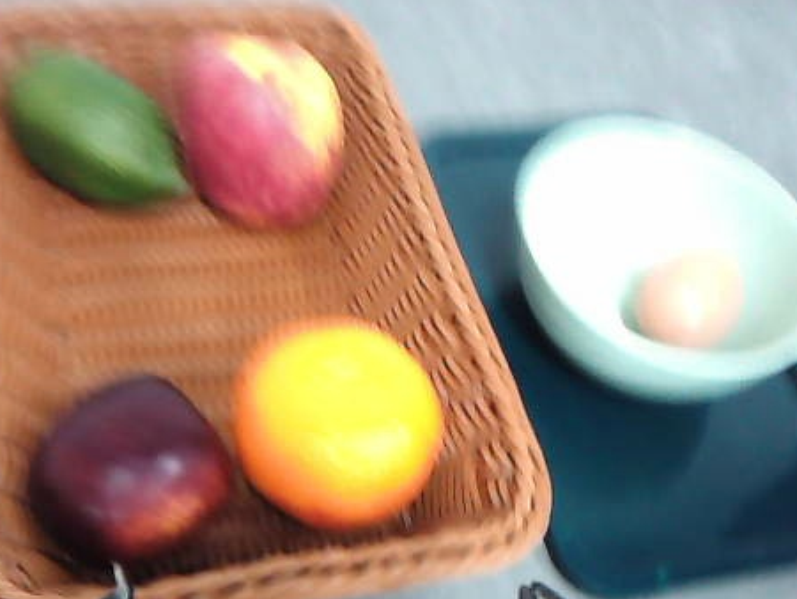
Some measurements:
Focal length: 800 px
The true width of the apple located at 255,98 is 7 cm.
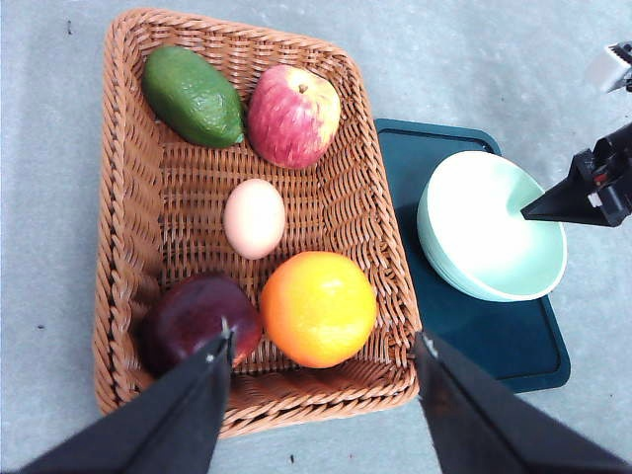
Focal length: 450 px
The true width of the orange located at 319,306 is 7 cm.
